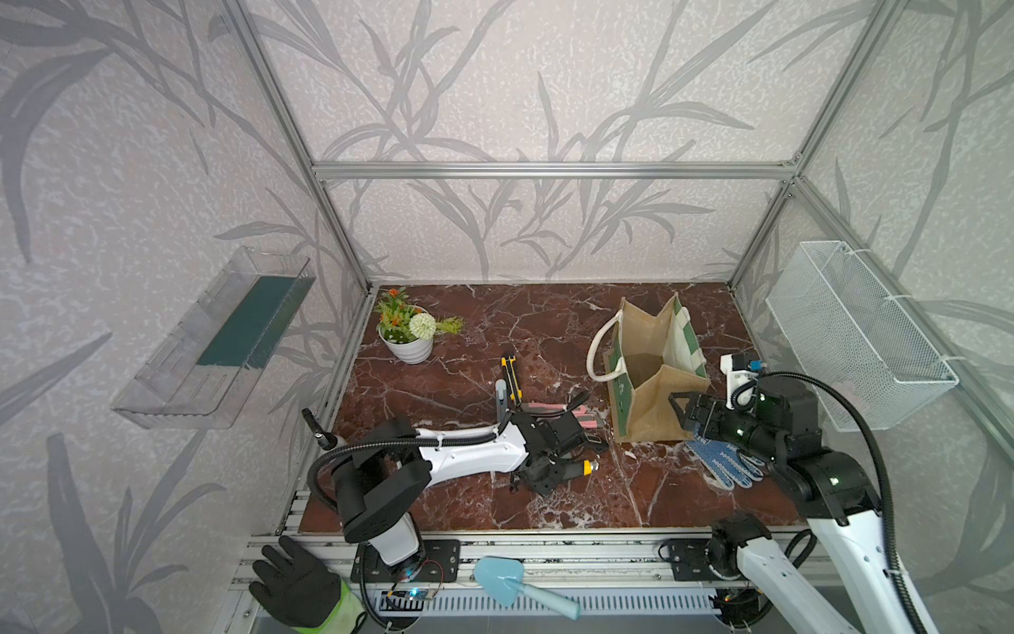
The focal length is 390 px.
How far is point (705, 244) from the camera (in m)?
1.171
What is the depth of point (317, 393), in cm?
102.2
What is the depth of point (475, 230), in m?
1.124
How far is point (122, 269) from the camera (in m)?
0.540
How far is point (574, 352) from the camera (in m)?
1.072
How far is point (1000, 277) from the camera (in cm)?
56.8
